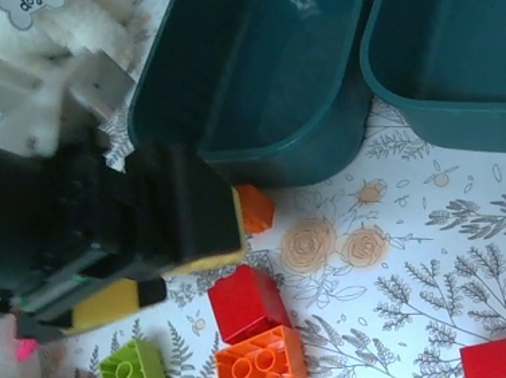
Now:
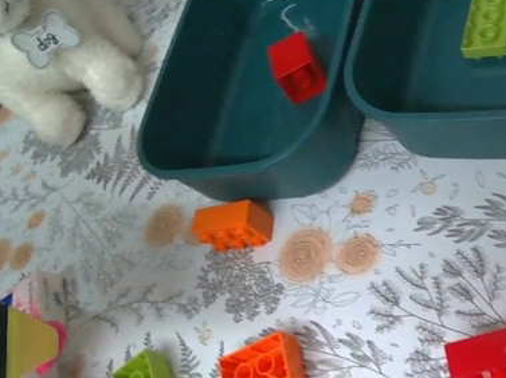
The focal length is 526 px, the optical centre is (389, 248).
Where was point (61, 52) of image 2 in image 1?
[45, 14]
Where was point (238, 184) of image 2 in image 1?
[237, 169]
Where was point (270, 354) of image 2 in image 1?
[270, 349]
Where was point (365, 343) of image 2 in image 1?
[371, 341]
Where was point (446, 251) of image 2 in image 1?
[459, 248]
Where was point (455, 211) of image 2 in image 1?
[470, 206]
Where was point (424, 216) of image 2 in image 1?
[437, 209]
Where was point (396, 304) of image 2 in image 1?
[405, 302]
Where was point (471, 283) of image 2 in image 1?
[486, 283]
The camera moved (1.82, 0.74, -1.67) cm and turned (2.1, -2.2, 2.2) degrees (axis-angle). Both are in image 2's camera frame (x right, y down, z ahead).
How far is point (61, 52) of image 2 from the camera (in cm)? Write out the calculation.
In image 1: (45, 14)
Lens distortion: too large to triangulate
Depth by eye ≈ 47.8 cm
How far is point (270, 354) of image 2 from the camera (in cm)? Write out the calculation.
In image 1: (270, 349)
Lens distortion: small
Corrected for the turn = (270, 349) rotated by (-2.1, 2.2, -2.2) degrees = (295, 372)
Parallax in x = 295 − 270 = 25 px
Pixels from centre = 295 − 389 = -94 px
Depth = (focal length × move right − pixels from centre × move ahead) ÷ parallax = (526 × 1.82 − (-94) × (-1.67)) ÷ 25 = (957.32 − 156.98) ÷ 25 = 800.34 ÷ 25 = 32.0 cm
